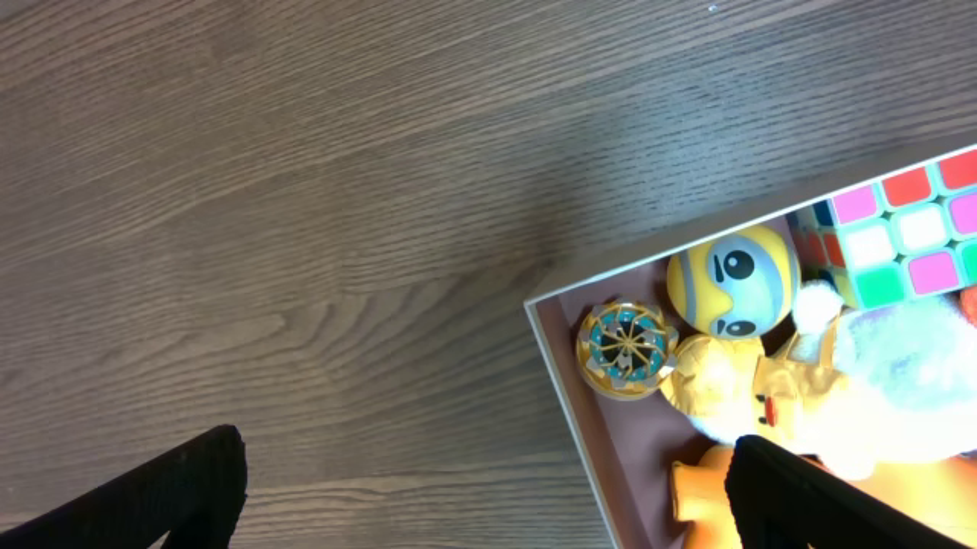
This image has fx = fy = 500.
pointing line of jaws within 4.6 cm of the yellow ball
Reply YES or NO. NO
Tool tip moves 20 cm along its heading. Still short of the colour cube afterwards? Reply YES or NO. NO
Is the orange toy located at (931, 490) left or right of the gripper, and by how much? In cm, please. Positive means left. -19.1
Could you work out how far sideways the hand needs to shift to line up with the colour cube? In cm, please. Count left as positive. -16.3
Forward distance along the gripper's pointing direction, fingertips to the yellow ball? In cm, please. 12.5
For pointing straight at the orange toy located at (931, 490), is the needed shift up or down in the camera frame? down
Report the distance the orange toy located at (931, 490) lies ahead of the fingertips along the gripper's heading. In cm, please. 7.9
